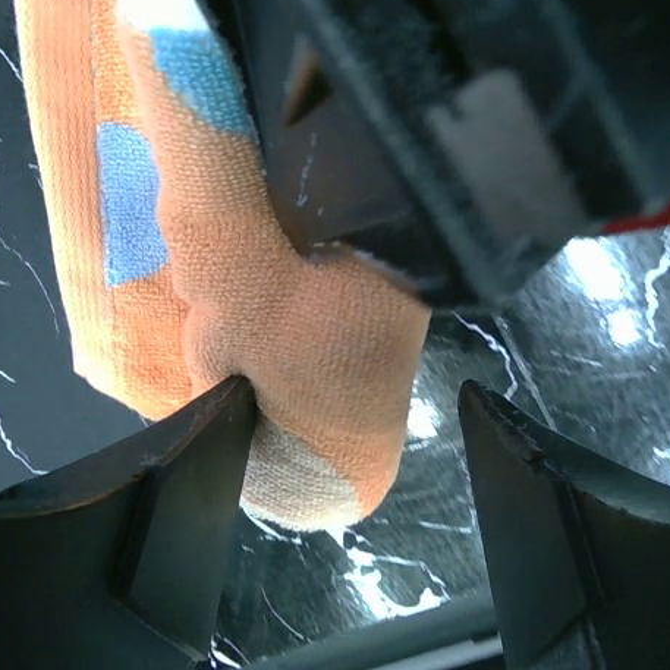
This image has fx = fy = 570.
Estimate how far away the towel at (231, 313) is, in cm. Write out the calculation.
True size ≈ 14.2 cm
Edge pixels: (16, 21), (374, 507)
Size in the image = √((374 − 16)² + (507 − 21)²) = 604 px
Distance from the camera = focal length × true size / size in the image = 570 × 14.2 / 604 = 13.4 cm
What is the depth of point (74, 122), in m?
0.134
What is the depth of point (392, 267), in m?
0.061
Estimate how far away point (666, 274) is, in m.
0.150
